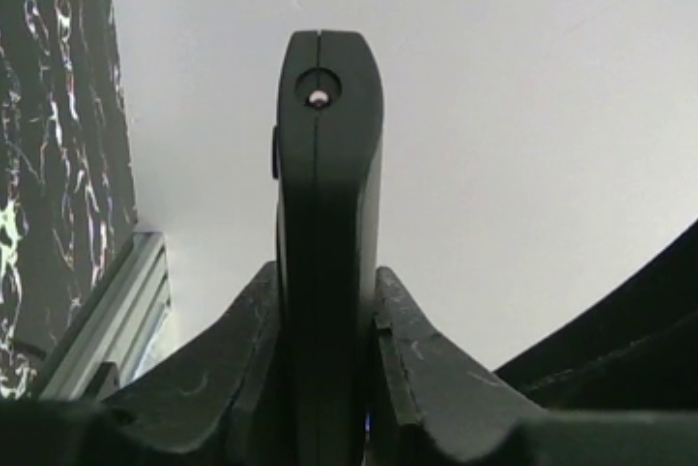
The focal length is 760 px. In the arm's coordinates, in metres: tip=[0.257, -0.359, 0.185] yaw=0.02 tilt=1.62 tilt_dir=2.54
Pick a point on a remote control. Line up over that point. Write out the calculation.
Remote control: at (327, 178)
Where the gripper would land: (325, 280)
Error right in the image ≈ -0.014 m
Error up in the image ≈ -0.060 m (measured parallel to the ground, though from here the point appears above the landing spot)
Image right, in the arm's axes = (cos(yaw), sin(yaw)) = (cos(0.02), sin(0.02)) = (1.000, 0.020)
Image up, in the arm's axes = (-sin(yaw), cos(yaw)) = (-0.020, 1.000)
Move = error right * image right + error up * image up = -0.014 * (1.000, 0.020) + (-0.060) * (-0.020, 1.000) = (-0.013, -0.060) m
New position = tip + move = (0.257, -0.359) + (-0.013, -0.060) = (0.244, -0.419) m
Length of the move = sqrt((-0.013)^2 + (-0.060)^2) = 0.061 m
Already lined up (within 0.02 m)? 0.061 >= 0.02, so no
